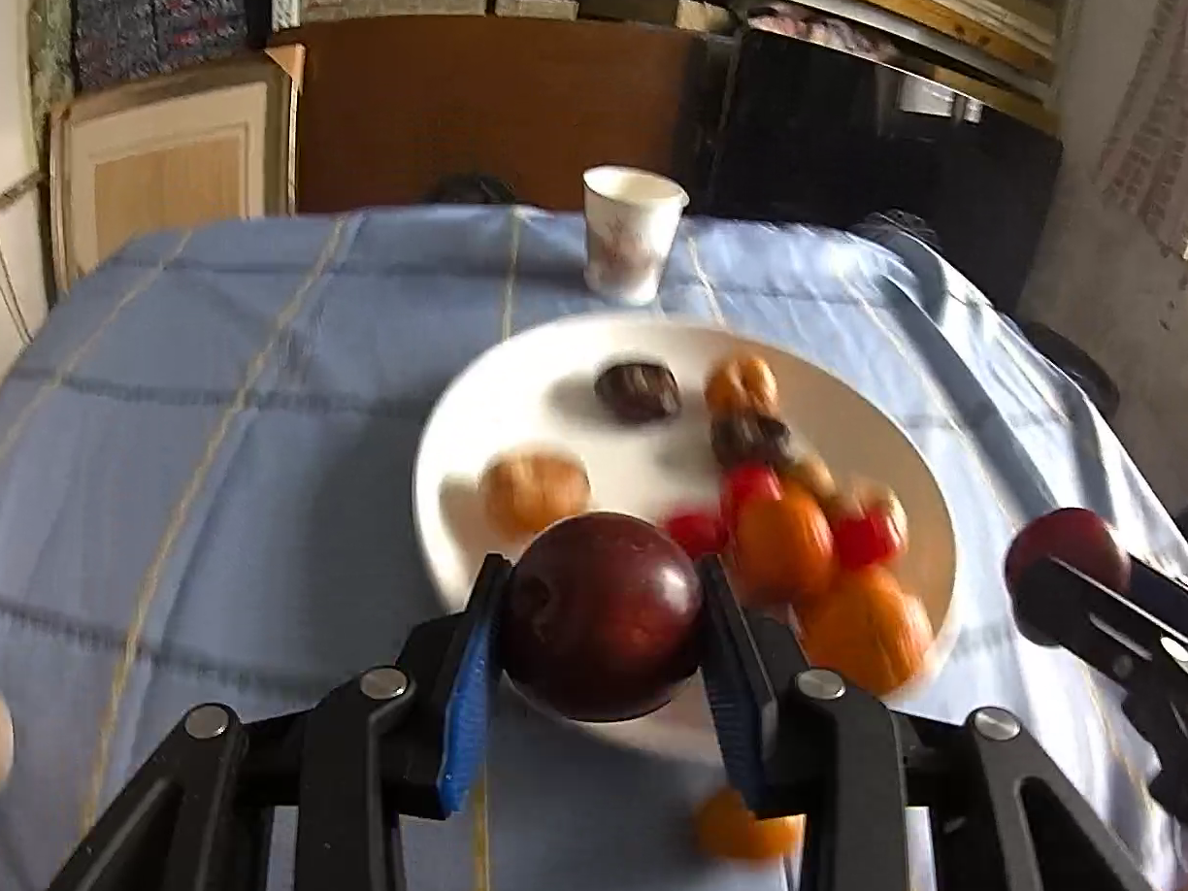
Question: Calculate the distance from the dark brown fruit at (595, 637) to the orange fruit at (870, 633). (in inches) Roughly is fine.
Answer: About 5 inches

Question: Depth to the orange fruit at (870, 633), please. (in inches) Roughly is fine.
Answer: About 7 inches

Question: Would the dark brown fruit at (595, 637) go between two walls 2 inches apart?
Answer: Yes

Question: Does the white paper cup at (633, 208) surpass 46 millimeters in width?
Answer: Yes

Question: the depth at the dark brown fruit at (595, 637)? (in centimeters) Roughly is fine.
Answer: About 10 centimeters

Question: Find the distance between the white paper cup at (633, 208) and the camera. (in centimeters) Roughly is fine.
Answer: About 39 centimeters

